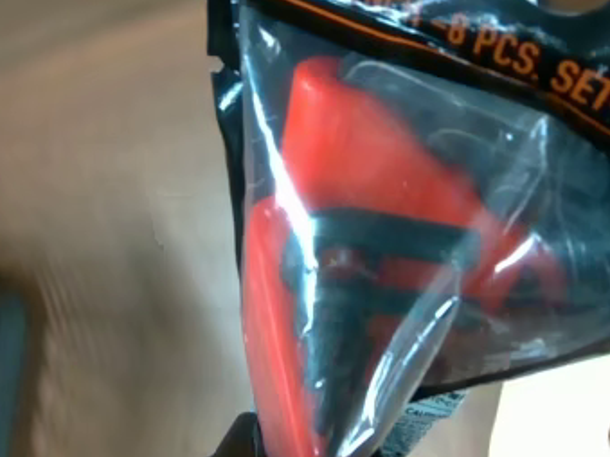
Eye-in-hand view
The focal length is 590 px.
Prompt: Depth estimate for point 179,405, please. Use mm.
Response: about 375 mm

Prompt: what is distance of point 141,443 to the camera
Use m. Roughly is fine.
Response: about 0.39 m

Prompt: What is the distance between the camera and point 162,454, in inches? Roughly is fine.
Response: about 15 in

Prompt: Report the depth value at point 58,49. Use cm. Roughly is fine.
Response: about 53 cm

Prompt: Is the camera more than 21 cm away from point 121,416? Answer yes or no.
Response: yes

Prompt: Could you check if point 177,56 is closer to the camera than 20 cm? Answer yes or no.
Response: no

